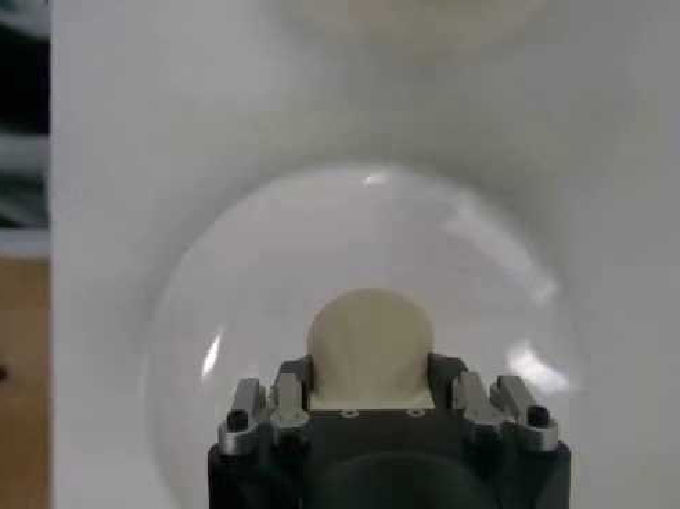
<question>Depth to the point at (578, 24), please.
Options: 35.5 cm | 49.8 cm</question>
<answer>35.5 cm</answer>
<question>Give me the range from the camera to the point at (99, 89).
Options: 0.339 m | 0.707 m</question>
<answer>0.339 m</answer>
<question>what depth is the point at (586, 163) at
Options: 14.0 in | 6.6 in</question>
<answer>14.0 in</answer>
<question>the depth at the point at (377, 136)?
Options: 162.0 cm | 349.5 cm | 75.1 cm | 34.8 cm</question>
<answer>34.8 cm</answer>
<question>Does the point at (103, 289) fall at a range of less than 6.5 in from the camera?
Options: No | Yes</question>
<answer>No</answer>
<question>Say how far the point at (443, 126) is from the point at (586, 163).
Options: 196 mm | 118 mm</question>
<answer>118 mm</answer>
